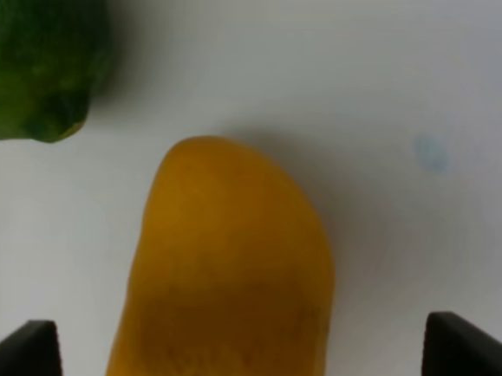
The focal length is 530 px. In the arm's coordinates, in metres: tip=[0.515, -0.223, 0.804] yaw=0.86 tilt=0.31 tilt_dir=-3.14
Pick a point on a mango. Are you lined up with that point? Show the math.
Mango: at (224, 287)
Where the gripper would land: (246, 318)
Gap right in the image ≈ -0.006 m
Gap up in the image ≈ 0.008 m
Image right, in the arm's axes = (cos(yaw), sin(yaw)) = (cos(0.86), sin(0.86)) = (0.652, 0.758)
Image up, in the arm's axes = (-sin(yaw), cos(yaw)) = (-0.758, 0.652)
Move = gap right × image right + gap up × image up = -0.006 × (0.652, 0.758) + 0.008 × (-0.758, 0.652) = (-0.010, 0.001) m
New position = tip + move = (0.515, -0.223) + (-0.010, 0.001) = (0.505, -0.222) m
Length of the move = √((-0.010)² + 0.001²) = 0.010 m
Lined up (within 0.02 m)? 0.010 < 0.02, so yes
